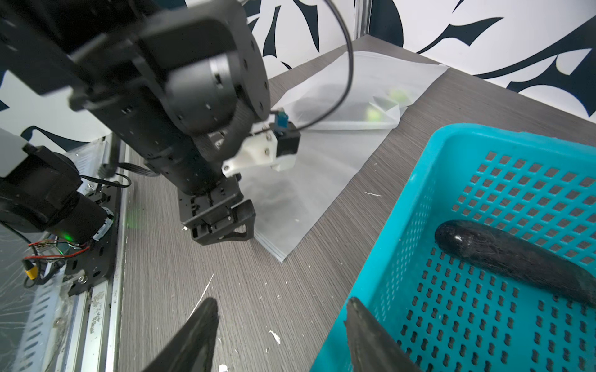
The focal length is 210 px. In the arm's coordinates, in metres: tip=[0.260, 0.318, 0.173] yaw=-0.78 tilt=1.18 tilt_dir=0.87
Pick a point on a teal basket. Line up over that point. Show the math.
Teal basket: at (428, 180)
Spot straight below the gripper: (315, 348)
Gap right in the image ≈ 0.121 m
Gap up in the image ≈ 0.107 m
Image right, in the arm's axes = (cos(yaw), sin(yaw)) = (cos(-0.78), sin(-0.78)) = (0.711, -0.703)
Image up, in the arm's axes = (-sin(yaw), cos(yaw)) = (0.703, 0.711)
Move = gap right · image right + gap up · image up = 0.121 · (0.711, -0.703) + 0.107 · (0.703, 0.711) = (0.161, -0.009) m
New position = tip + move = (0.260, 0.318) + (0.161, -0.009) = (0.421, 0.309) m
Length of the move = √(0.161² + (-0.009)²) = 0.161 m
Lined up already (within 0.02 m)? 0.161 ≥ 0.02, so no
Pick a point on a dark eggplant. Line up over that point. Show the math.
Dark eggplant: at (516, 260)
Spot straight below the gripper: (315, 348)
Gap right in the image ≈ 0.191 m
Gap up in the image ≈ 0.055 m
Image right, in the arm's axes = (cos(yaw), sin(yaw)) = (cos(-0.78), sin(-0.78)) = (0.711, -0.703)
Image up, in the arm's axes = (-sin(yaw), cos(yaw)) = (0.703, 0.711)
Move = gap right · image right + gap up · image up = 0.191 · (0.711, -0.703) + 0.055 · (0.703, 0.711) = (0.174, -0.095) m
New position = tip + move = (0.260, 0.318) + (0.174, -0.095) = (0.434, 0.223) m
Length of the move = √(0.174² + (-0.095)²) = 0.198 m
Lined up already (within 0.02 m)? 0.198 ≥ 0.02, so no
